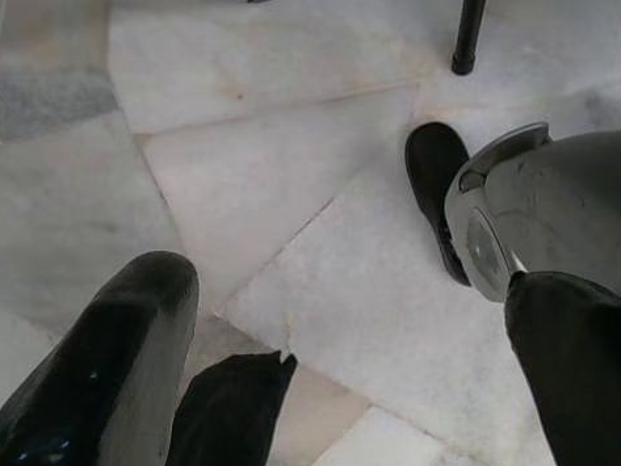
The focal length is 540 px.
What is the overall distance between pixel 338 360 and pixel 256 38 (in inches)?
15.87

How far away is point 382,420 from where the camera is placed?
68.5 centimetres

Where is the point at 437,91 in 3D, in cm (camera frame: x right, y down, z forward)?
(14.4, -16.1, 60.5)

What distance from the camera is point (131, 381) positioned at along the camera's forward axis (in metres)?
0.07

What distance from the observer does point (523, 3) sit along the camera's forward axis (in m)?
0.58

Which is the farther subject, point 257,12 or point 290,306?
point 290,306

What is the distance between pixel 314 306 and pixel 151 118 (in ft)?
1.00

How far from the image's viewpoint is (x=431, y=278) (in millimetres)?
644

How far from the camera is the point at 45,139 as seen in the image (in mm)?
670

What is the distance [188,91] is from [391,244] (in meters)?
0.31

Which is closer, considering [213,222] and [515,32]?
[515,32]

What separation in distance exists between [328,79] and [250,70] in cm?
9.3

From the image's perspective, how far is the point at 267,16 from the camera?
61.0 centimetres

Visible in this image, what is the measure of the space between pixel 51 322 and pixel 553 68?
70.2 cm

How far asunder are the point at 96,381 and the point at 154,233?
2.103ft

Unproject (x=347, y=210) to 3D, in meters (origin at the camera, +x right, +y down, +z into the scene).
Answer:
(0.044, -0.027, 0.642)

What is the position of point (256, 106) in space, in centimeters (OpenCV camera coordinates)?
(-6.4, -15.0, 63.1)

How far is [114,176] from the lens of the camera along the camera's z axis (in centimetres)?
66.9

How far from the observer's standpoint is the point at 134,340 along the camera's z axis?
2.67 inches

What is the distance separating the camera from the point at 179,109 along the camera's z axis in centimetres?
64.3
